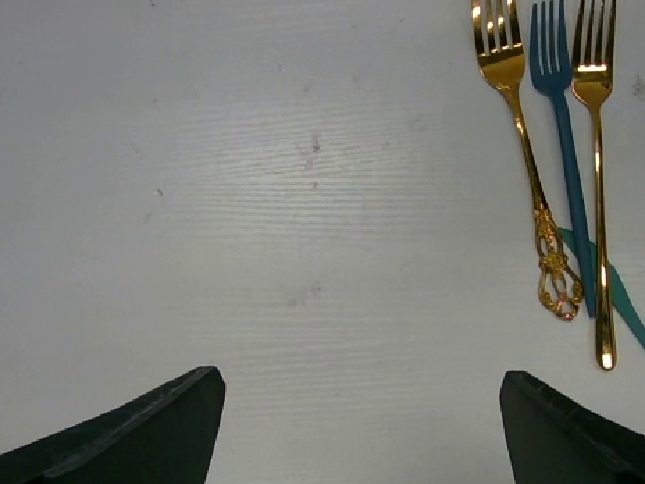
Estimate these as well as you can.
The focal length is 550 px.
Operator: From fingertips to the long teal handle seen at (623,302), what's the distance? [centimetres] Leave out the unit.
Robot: 22.1
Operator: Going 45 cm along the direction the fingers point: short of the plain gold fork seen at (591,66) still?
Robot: no
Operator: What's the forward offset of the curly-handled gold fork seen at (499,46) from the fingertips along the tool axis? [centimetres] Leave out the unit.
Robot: 23.4
